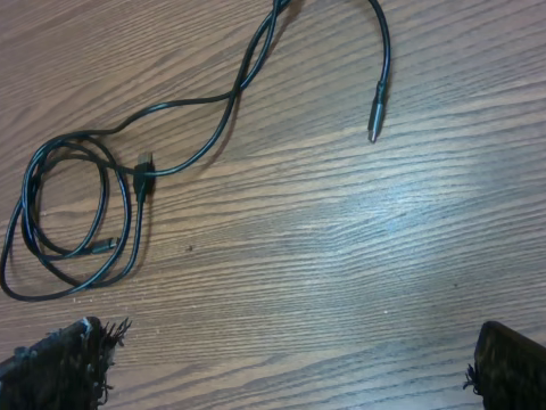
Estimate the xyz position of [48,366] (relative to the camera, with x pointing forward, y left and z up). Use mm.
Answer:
(76, 44, -32)

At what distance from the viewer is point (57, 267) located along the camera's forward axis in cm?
37.7

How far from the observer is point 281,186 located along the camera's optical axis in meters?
0.302

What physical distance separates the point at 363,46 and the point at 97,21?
0.284 meters

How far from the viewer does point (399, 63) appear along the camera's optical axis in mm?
278

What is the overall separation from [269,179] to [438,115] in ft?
0.459

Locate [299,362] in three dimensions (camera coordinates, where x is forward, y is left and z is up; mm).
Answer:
(281, -21, -120)

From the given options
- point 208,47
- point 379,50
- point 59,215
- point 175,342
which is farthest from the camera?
point 59,215

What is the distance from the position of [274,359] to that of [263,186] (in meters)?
0.138

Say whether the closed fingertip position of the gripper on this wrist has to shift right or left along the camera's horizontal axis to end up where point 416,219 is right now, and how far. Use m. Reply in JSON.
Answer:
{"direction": "right", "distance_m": 0.099}

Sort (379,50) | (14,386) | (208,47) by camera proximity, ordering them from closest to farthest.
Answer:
(14,386)
(379,50)
(208,47)

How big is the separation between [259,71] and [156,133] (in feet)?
0.373

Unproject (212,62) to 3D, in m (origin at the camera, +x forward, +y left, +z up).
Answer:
(0.339, 0.055, 0.130)

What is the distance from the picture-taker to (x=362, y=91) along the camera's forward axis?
11.28 inches

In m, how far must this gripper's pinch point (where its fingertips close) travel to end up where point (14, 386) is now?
0.058

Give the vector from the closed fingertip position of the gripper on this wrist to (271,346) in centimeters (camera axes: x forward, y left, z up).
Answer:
(19.6, 0.7, -7.7)

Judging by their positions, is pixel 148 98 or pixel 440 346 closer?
pixel 440 346

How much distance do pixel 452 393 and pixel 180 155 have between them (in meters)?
0.286

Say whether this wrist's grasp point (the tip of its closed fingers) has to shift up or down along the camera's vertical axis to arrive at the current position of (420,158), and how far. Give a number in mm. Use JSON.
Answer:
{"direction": "up", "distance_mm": 68}

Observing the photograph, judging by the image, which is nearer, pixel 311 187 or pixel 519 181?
pixel 519 181

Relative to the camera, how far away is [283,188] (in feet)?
0.988

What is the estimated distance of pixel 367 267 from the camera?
0.889 feet

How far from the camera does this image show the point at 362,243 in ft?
0.899

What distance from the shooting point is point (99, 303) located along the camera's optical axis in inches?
13.95

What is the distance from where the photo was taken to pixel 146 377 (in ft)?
1.076

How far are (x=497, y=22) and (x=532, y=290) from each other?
0.630 ft

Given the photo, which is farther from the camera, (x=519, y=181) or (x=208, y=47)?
(x=208, y=47)
